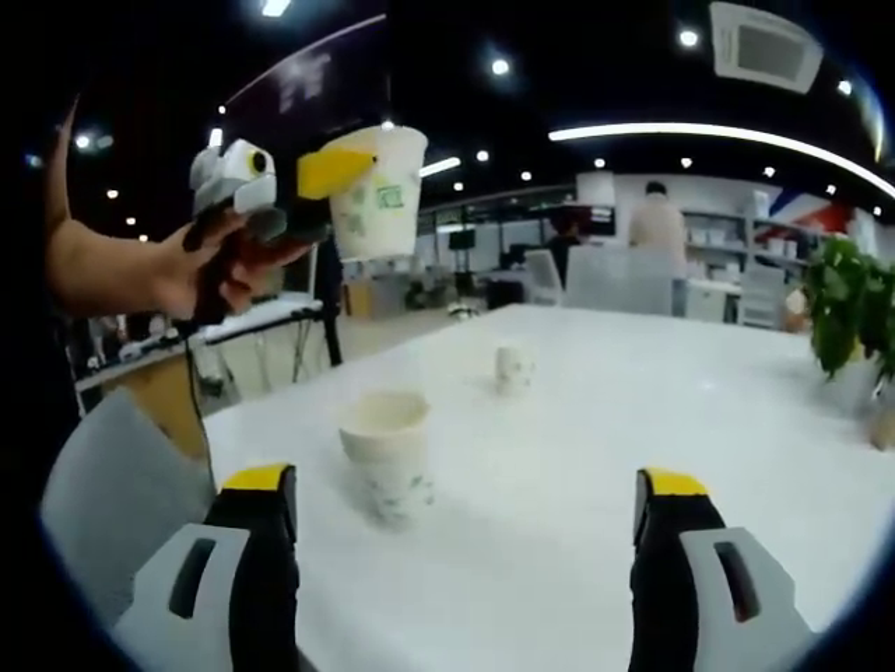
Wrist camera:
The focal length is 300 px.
Edge to edge, the smaller cup at pixel <513, 360> spans 5.5 centimetres.
The distance between the lens and the smaller cup at pixel <513, 360> is 42.3 centimetres.
